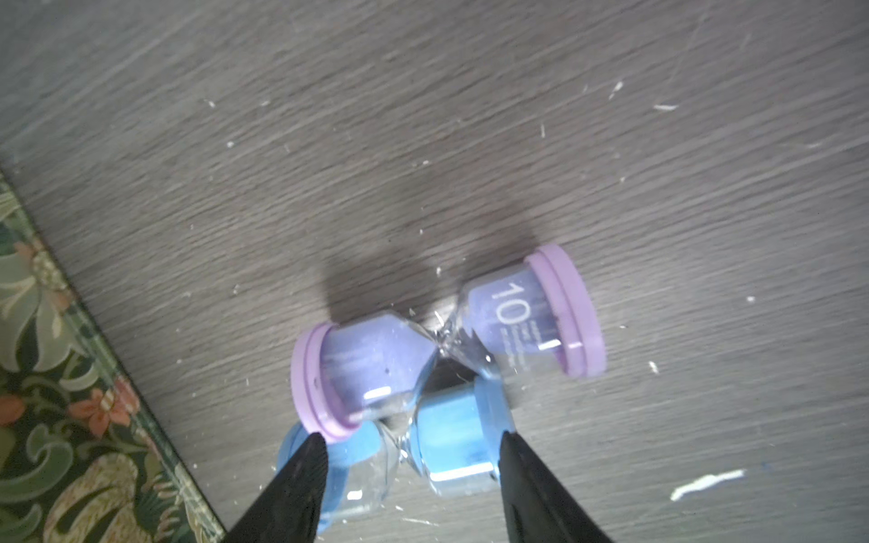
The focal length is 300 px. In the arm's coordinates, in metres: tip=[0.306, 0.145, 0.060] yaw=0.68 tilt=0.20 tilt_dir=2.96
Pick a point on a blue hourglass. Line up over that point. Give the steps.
Blue hourglass: pixel (451, 446)
Spot straight below the gripper: (440, 354)
Error right in the picture ~ 0.007 m
Error up in the picture ~ -0.020 m
Picture right, in the arm's axes = (cos(yaw), sin(yaw)) = (cos(0.68), sin(0.68)) = (0.778, 0.629)
Picture up, in the arm's axes = (-sin(yaw), cos(yaw)) = (-0.629, 0.778)
Move = error right * picture right + error up * picture up = 0.007 * (0.778, 0.629) + (-0.020) * (-0.629, 0.778) = (0.018, -0.011) m
Target = tip + move = (0.306, 0.145) + (0.018, -0.011) = (0.324, 0.134) m
Length of the move = sqrt(0.018**2 + (-0.011)**2) = 0.021 m
Lined up before the move (within 0.02 m)? 0.021 >= 0.02, so no
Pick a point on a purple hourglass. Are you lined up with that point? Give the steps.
Purple hourglass: pixel (372, 363)
Spot straight below the gripper: (440, 354)
Error right in the picture ~ -0.024 m
Error up in the picture ~ 0.012 m (measured parallel to the ground, though from here the point appears below the landing spot)
Picture right, in the arm's axes = (cos(yaw), sin(yaw)) = (cos(0.68), sin(0.68)) = (0.778, 0.629)
Picture up, in the arm's axes = (-sin(yaw), cos(yaw)) = (-0.629, 0.778)
Move = error right * picture right + error up * picture up = -0.024 * (0.778, 0.629) + 0.012 * (-0.629, 0.778) = (-0.026, -0.006) m
Target = tip + move = (0.306, 0.145) + (-0.026, -0.006) = (0.280, 0.139) m
Length of the move = sqrt((-0.026)**2 + (-0.006)**2) = 0.027 m
Lined up (within 0.02 m)? 0.027 >= 0.02, so no
